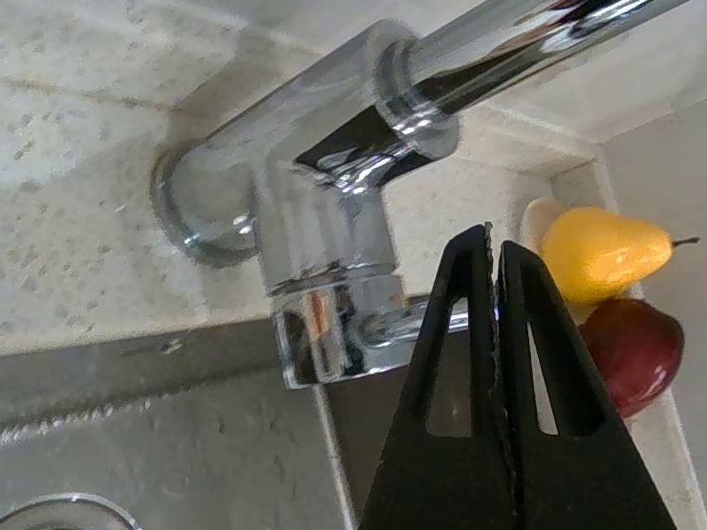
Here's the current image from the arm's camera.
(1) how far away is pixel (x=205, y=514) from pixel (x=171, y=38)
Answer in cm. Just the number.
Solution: 34.3
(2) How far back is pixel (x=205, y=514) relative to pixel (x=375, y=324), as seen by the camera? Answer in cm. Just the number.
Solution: 25.2
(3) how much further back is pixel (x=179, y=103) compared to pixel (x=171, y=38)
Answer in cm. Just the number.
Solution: 3.6
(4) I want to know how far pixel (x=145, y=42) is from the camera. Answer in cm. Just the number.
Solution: 23.0
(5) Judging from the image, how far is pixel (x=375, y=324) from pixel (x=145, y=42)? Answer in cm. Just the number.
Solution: 12.9
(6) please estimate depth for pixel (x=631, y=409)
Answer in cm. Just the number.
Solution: 42.2
